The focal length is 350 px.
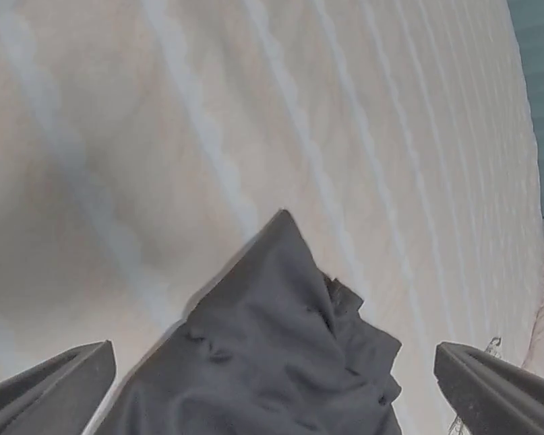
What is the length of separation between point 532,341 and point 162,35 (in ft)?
4.596

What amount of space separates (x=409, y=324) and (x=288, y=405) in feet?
0.739

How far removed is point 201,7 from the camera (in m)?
0.191

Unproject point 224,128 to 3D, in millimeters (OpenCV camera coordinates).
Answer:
(-29, -55, 211)

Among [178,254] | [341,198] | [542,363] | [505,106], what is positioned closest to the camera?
[178,254]

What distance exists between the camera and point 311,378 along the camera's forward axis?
25.0cm

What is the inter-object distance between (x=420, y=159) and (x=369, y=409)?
0.279 m

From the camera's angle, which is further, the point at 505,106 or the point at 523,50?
the point at 523,50

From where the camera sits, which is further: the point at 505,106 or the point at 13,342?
the point at 505,106

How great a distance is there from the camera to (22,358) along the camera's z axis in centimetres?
13.9

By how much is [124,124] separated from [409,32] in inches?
14.26

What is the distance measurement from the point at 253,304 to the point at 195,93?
0.439 feet

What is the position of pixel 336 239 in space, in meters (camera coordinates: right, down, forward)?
(0.054, 0.019, 0.293)

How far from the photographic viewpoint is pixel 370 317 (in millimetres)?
339

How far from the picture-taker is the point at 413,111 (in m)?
0.380

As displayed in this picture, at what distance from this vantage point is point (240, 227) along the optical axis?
0.224 m

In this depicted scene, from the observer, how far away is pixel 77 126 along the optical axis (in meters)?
0.153

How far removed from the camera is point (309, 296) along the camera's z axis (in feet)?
0.827

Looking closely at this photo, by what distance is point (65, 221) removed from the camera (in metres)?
0.152

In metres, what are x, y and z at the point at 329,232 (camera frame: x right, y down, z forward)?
(0.047, 0.013, 0.286)

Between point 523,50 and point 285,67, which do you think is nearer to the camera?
point 285,67

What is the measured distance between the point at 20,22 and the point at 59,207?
3.59 inches

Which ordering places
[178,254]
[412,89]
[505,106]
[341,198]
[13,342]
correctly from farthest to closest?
[505,106], [412,89], [341,198], [178,254], [13,342]
